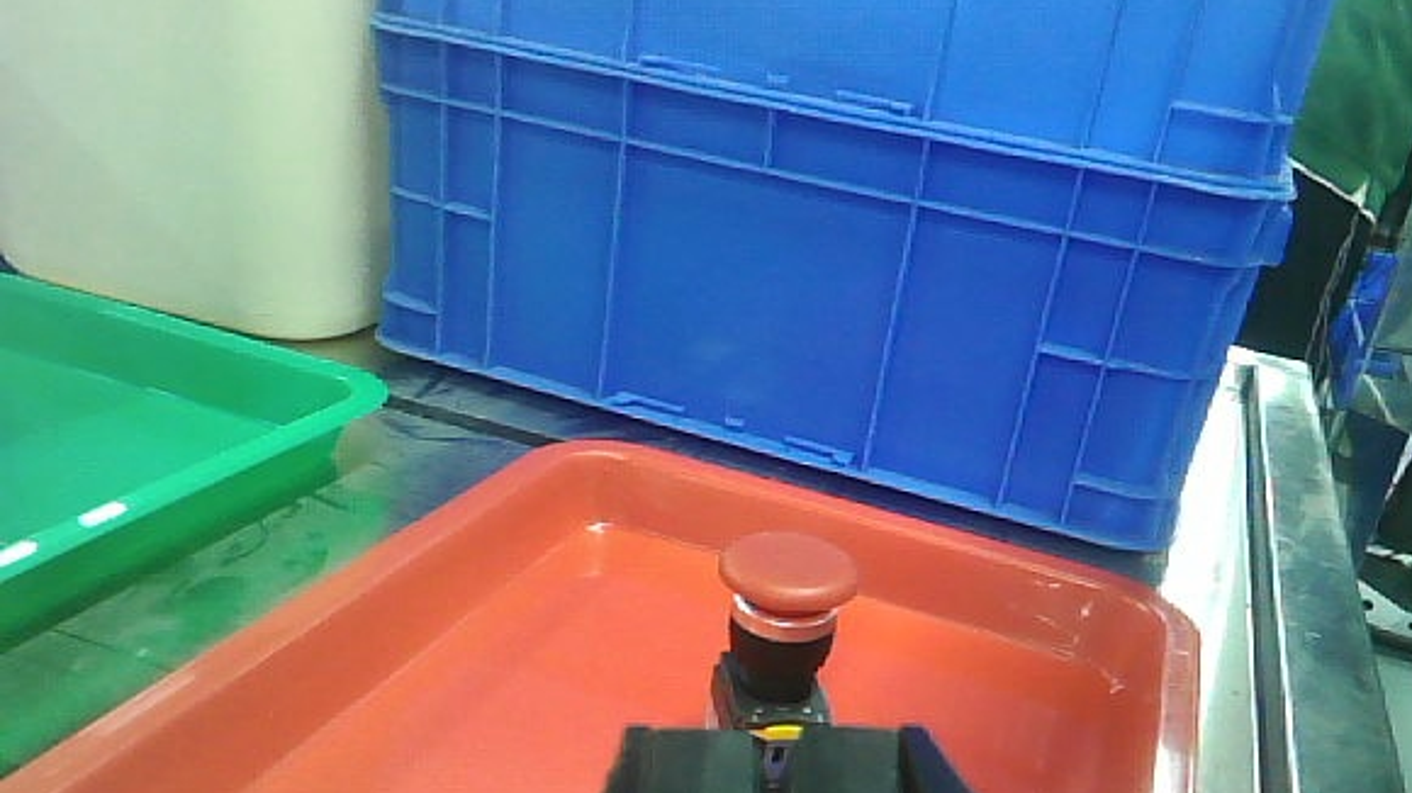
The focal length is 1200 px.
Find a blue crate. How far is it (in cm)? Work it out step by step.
Location: (987, 329)
Endpoints: (396, 222), (1218, 367)
Apparent span = sqrt((1218 - 396)^2 + (367 - 222)^2) = 835 px
Physical span: about 39.5 cm
Depth = focal length * physical span / apparent span = 1200 * 39.5 / 835 = 56.8 cm
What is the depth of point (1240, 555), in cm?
54.3
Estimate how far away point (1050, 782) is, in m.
0.376
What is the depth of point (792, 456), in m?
0.567
